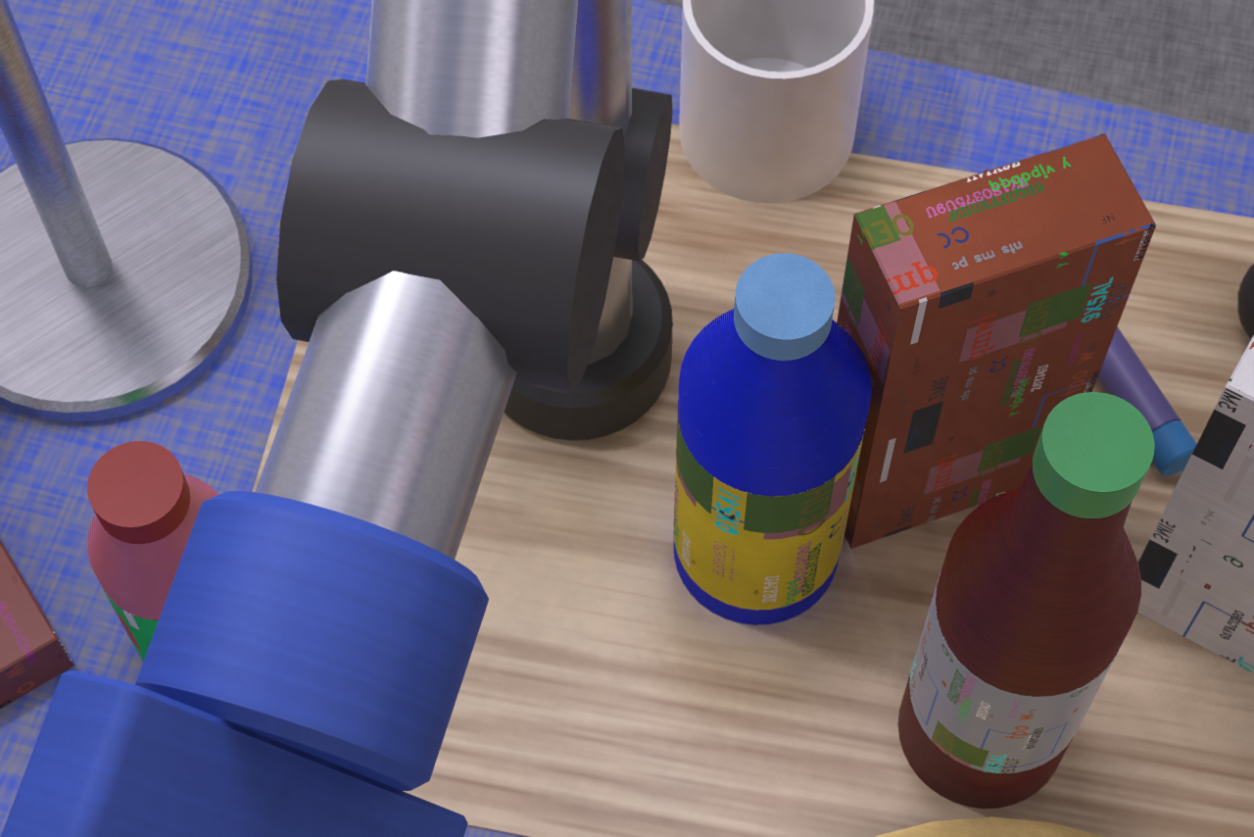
The box at [983, 324] is at a depth of 71.1 centimetres.
In this image, the bottle at [768, 445] is behind point [573, 329] by roughly 24.5 centimetres.
The depth at point [1017, 388] is 76.5 centimetres.
